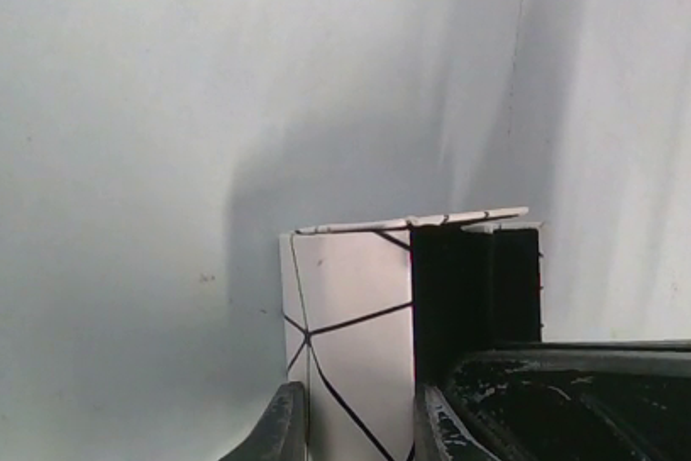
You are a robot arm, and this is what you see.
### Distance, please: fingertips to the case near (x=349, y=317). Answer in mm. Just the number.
19

